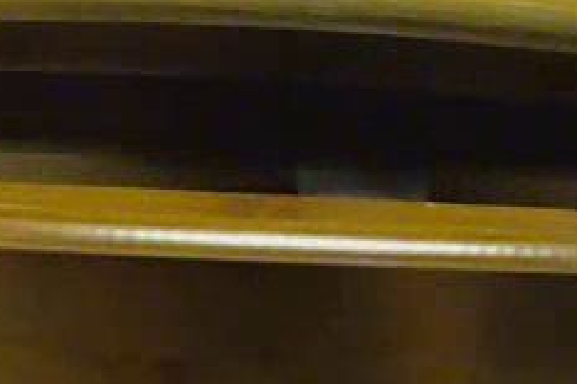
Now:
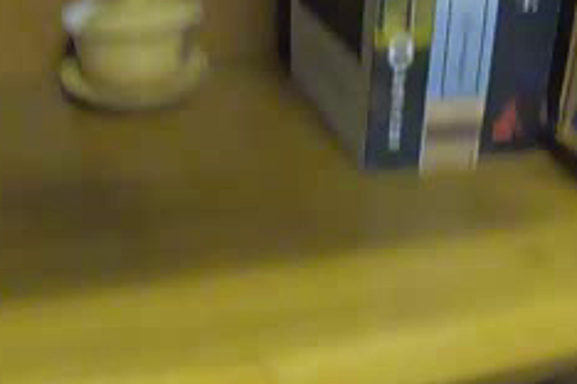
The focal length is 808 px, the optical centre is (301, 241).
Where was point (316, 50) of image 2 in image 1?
out of view
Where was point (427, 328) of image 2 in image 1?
out of view
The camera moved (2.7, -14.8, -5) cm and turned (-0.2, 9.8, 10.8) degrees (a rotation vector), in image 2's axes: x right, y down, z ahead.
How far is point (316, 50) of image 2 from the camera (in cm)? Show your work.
Match in image 1: out of view, so can't triangulate
Depth ≈ 46.2 cm
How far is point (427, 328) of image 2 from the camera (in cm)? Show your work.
Match in image 1: out of view, so can't triangulate
Depth ≈ 30.7 cm
